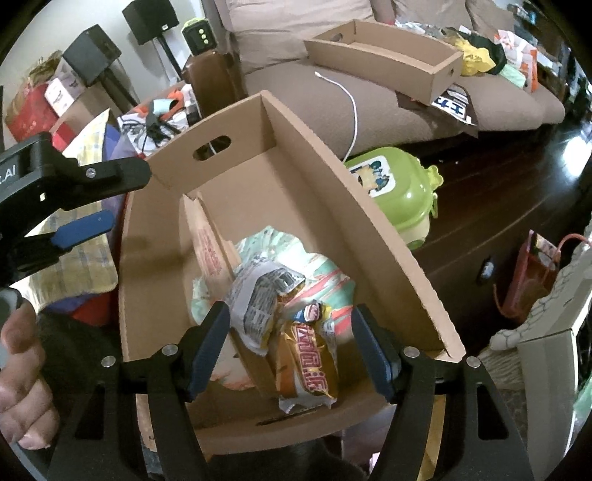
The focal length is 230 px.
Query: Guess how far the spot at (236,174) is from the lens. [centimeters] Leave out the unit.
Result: 37.1
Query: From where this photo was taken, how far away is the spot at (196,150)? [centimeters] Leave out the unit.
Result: 34.4
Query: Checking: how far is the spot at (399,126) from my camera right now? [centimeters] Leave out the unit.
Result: 40.5
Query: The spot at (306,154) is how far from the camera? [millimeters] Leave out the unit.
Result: 233
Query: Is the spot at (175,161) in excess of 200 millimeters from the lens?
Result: Yes
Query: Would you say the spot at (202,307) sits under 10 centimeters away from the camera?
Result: No
